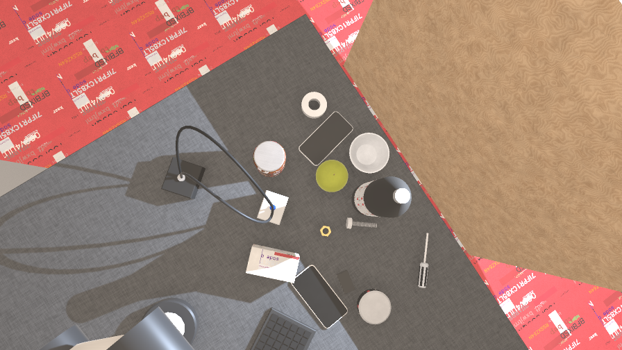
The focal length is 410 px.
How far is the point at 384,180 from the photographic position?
85.7 cm

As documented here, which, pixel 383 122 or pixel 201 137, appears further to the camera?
pixel 383 122

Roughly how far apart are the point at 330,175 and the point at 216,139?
1.050ft

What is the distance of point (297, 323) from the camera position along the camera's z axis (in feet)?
3.42

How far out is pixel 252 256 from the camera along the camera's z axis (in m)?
0.99

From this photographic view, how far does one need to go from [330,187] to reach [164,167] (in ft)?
1.43

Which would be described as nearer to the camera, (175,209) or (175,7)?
(175,209)

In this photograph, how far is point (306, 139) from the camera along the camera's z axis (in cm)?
109.1

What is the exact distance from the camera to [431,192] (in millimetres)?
1979

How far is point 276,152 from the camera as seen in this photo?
0.95 meters

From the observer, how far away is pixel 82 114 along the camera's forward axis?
1918mm

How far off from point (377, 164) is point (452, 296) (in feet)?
1.33

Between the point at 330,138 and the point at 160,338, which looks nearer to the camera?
the point at 160,338

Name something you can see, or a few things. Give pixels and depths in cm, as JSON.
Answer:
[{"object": "can", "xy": [373, 306], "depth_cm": 104.1}, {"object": "screwdriver", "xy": [423, 269], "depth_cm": 107.3}, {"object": "bottle", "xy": [382, 198], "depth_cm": 83.3}, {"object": "bowl", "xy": [369, 153], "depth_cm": 110.5}]

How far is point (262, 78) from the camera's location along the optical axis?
110.2 cm

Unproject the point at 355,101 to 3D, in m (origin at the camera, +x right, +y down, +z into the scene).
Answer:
(0.121, -0.203, 1.118)

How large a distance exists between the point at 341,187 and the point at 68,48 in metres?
1.65

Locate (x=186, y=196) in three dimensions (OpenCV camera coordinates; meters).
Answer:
(-0.310, 0.053, 1.012)
